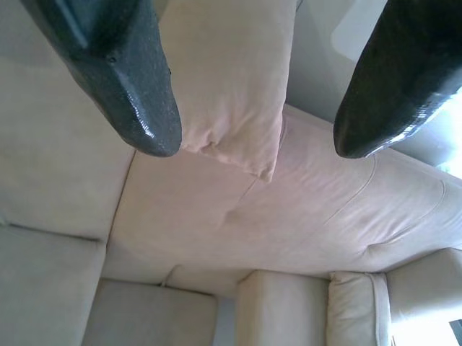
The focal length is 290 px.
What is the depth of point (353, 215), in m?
0.859
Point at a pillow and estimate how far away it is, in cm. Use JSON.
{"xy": [358, 308], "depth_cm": 106.7}
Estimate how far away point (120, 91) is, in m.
0.061
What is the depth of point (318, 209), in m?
0.830
